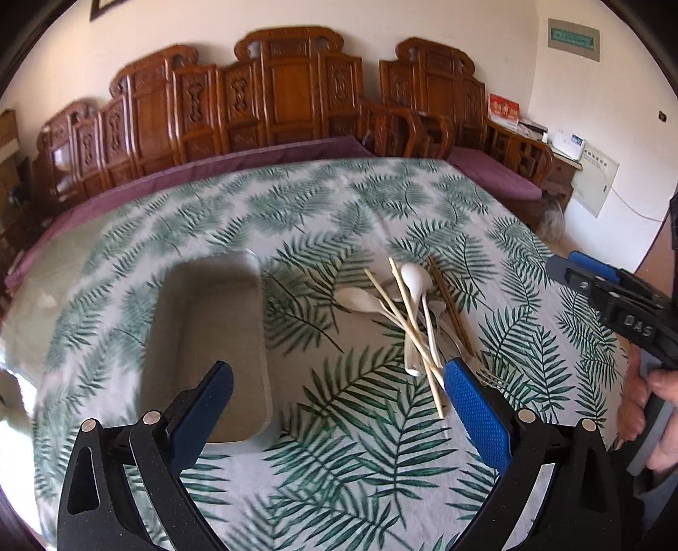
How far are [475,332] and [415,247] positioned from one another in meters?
0.16

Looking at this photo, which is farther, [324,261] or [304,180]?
[304,180]

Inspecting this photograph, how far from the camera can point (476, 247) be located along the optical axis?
38.9 centimetres

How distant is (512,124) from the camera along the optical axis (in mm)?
1172

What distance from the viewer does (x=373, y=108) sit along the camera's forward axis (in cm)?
90.5

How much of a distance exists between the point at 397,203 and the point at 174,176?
96.2 cm

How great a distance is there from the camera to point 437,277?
1.085 ft

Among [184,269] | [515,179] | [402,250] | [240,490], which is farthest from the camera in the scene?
[515,179]

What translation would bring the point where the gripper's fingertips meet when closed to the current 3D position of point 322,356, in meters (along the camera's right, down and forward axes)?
(-0.016, 0.033, 0.125)

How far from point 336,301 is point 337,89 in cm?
118.2

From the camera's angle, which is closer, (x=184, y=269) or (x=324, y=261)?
(x=184, y=269)

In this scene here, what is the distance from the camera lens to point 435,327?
277 mm

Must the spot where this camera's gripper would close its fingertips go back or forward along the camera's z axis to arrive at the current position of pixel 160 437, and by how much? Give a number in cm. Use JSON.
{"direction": "back", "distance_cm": 7.2}

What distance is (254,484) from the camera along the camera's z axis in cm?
16.5

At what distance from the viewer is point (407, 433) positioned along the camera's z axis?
20.1 cm

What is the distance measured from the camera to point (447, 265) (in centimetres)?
35.5

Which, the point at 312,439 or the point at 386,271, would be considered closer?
the point at 312,439

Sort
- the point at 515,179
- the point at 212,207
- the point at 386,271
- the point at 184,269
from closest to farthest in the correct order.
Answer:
the point at 184,269, the point at 386,271, the point at 212,207, the point at 515,179

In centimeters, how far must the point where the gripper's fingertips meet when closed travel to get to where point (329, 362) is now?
12.7

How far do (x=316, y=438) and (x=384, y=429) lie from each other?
2.38 inches

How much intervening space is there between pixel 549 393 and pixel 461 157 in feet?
3.77

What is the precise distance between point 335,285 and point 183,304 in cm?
19.5

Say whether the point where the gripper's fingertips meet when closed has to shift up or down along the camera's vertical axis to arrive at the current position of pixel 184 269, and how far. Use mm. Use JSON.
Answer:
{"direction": "up", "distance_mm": 57}

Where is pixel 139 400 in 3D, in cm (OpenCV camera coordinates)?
(-16.5, 9.3, 15.4)

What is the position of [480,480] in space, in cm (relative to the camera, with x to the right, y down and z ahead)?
(12.9, 17.4, 16.2)

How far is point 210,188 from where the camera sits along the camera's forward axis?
520 mm

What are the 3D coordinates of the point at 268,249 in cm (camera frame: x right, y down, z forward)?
(-10.2, -5.8, 36.7)
